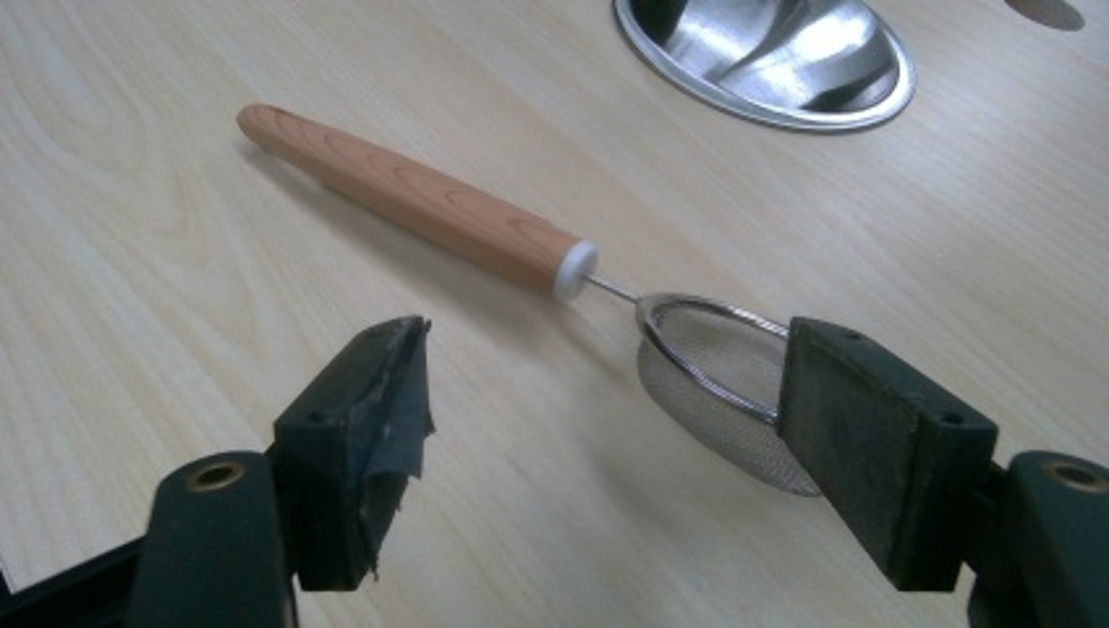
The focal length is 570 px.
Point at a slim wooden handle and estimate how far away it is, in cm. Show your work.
Location: (440, 208)
Edge pixels: (399, 224), (427, 168)
Size in the image = sqrt((427 - 399)**2 + (224 - 168)**2) = 63 px
Real size ~ 1.7 cm
Distance from the camera = focal length * real size / size in the image = 570 * 1.7 / 63 = 15.4 cm
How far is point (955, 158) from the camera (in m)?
0.240
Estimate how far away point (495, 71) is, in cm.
22.6
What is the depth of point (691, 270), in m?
0.186
